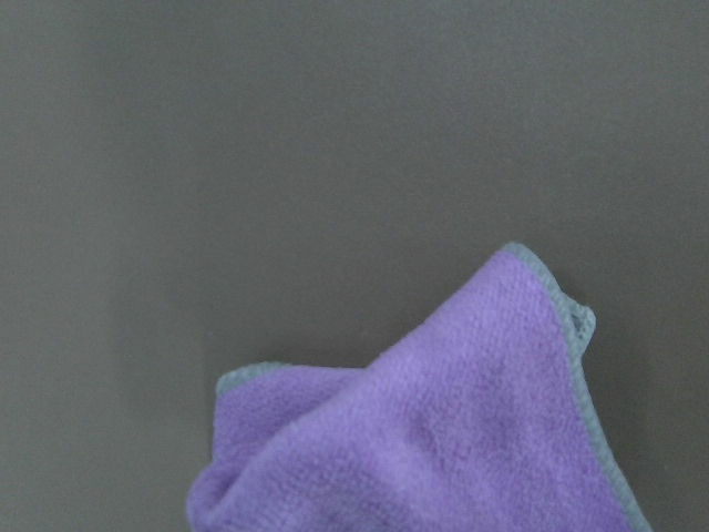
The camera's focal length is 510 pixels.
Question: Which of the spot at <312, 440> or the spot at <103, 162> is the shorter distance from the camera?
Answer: The spot at <312, 440>

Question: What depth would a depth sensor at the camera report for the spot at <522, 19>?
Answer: 165 millimetres

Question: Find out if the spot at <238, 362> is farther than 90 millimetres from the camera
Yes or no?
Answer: Yes

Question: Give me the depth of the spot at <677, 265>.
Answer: 163 millimetres

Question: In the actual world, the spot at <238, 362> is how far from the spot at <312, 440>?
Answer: 54 millimetres

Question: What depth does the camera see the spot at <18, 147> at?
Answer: 189 millimetres

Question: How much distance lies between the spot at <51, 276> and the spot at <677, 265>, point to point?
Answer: 217 millimetres

